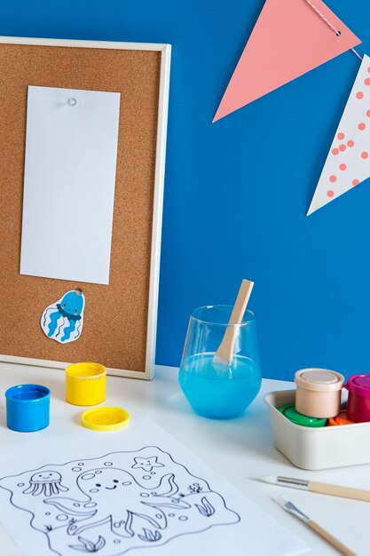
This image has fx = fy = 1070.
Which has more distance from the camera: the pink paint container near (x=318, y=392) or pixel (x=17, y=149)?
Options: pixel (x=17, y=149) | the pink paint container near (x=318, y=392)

pixel (x=17, y=149)

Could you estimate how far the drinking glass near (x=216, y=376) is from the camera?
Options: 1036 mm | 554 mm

1036 mm

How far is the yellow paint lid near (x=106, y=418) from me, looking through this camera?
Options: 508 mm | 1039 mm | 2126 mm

1039 mm

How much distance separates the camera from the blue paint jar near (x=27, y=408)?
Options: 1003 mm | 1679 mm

1003 mm

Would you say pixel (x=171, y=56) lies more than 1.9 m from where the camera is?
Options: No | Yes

No

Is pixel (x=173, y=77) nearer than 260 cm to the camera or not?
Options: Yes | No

Yes

